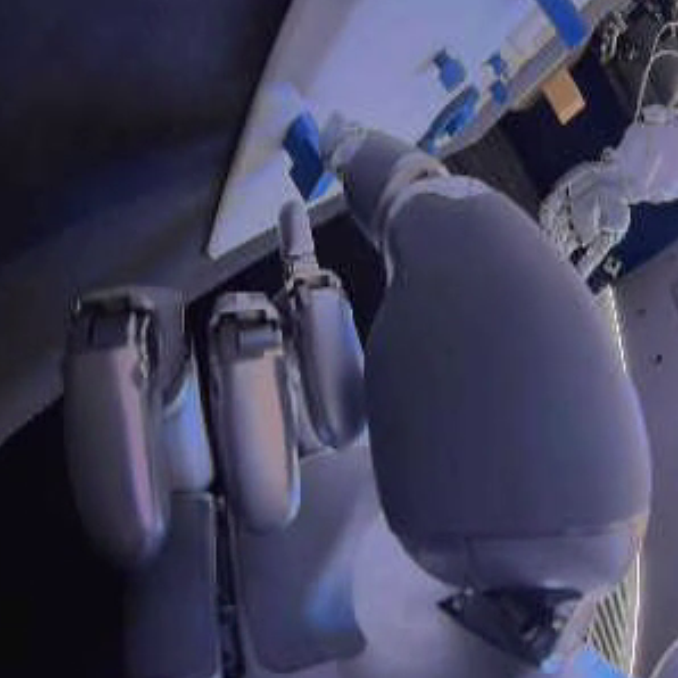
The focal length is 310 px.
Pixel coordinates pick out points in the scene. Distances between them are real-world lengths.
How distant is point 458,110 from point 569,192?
0.831ft

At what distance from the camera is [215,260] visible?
20.5cm

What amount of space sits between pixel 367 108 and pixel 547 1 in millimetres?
106

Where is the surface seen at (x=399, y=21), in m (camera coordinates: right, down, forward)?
(0.018, -0.084, 0.077)

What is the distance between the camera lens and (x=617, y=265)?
217.0 centimetres

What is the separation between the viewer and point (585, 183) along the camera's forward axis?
0.32 meters

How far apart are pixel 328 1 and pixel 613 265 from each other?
11.381 feet

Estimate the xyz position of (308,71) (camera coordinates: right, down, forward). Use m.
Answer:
(-0.012, -0.067, 0.081)

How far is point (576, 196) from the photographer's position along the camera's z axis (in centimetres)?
32.9

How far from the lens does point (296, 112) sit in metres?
0.10

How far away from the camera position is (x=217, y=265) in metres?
0.22

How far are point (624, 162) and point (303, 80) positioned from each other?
46.4 cm

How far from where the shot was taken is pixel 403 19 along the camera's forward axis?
0.253 feet

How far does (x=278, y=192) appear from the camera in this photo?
0.17 m

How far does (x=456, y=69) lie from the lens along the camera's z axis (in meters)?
0.11

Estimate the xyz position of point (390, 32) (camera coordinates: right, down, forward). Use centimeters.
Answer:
(1.5, -8.3, 8.1)
